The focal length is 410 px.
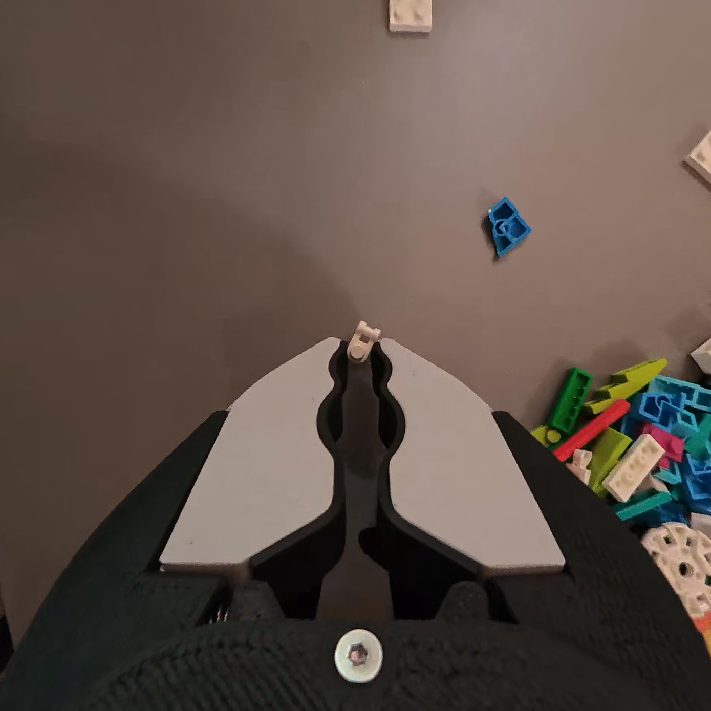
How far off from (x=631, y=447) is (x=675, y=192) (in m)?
0.101

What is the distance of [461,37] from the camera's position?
0.538ft

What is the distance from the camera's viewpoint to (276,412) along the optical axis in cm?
9.5

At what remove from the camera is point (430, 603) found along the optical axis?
13.8 cm

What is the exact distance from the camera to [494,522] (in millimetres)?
69

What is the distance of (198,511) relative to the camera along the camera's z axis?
72mm

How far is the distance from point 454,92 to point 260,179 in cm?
8.2

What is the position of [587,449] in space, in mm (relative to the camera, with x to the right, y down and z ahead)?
(82, 34, 144)

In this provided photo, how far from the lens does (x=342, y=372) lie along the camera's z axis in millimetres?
124

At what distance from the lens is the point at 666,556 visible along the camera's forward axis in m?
0.132

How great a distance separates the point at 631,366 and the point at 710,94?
4.46 inches

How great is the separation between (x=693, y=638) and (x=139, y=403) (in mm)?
156

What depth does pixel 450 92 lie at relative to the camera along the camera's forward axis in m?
0.162

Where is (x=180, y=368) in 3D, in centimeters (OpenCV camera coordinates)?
(-6.3, 0.5, 14.9)

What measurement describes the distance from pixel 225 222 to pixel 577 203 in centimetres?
13.3

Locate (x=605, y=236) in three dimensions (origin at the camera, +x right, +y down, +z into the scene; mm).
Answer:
(96, -45, 158)

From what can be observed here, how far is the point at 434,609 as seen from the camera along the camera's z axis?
5.43 inches

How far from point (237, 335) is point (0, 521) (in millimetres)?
103
